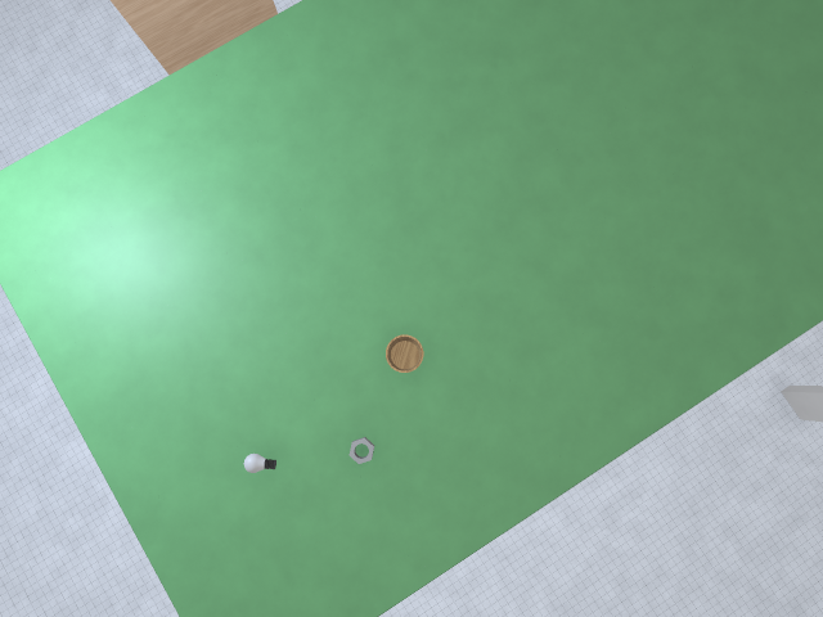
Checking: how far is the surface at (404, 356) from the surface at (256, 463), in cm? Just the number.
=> 30.6
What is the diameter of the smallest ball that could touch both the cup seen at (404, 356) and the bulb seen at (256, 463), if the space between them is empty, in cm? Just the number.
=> 25.2
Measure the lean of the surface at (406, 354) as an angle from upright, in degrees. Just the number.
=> 90
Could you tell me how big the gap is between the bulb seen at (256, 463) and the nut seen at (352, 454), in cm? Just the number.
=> 12.5
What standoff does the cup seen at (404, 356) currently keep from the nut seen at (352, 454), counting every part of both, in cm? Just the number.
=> 12.7
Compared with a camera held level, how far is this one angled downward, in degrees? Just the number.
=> 83
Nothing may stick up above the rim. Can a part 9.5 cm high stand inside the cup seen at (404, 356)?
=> nope
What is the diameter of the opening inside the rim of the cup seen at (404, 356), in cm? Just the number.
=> 5.7
